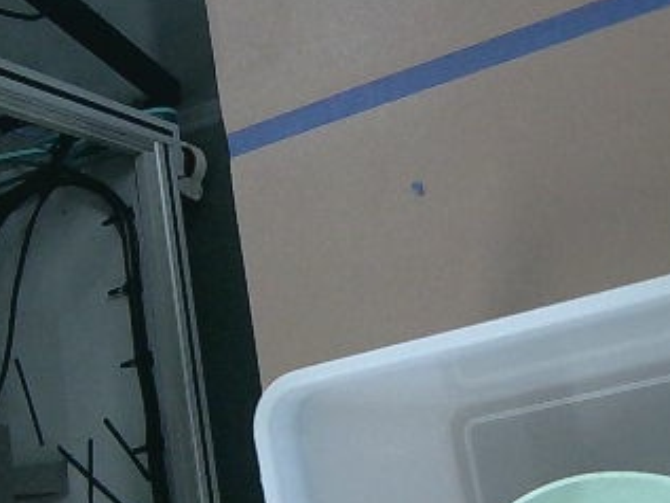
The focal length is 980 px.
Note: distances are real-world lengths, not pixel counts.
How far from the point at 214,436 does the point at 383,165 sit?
0.996m

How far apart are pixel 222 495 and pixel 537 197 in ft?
3.385

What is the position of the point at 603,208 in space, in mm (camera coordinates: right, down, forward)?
(88, -14, 317)

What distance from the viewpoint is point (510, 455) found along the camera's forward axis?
0.320 m

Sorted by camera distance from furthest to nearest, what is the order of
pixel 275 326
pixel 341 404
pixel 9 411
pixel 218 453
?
pixel 9 411
pixel 218 453
pixel 275 326
pixel 341 404

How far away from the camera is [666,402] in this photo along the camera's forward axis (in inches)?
11.68

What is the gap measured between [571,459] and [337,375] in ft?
0.352

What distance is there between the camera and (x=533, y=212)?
12.96 inches

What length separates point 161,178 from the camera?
4.420ft

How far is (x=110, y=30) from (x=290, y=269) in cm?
111.0

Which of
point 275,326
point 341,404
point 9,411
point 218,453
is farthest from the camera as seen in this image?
point 9,411

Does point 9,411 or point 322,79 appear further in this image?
point 9,411

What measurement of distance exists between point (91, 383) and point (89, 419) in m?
0.049

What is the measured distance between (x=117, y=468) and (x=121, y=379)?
0.117 metres

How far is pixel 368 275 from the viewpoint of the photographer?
1.174ft

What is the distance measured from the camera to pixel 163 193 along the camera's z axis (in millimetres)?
1340

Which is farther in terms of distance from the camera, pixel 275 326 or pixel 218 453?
pixel 218 453

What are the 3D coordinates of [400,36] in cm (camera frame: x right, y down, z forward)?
(2.4, -7.8, 36.3)

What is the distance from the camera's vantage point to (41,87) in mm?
1194

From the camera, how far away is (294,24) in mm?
386

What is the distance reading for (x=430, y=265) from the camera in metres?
0.346

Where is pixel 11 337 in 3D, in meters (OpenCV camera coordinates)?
(-0.458, 0.123, 1.449)

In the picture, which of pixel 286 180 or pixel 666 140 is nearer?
pixel 666 140
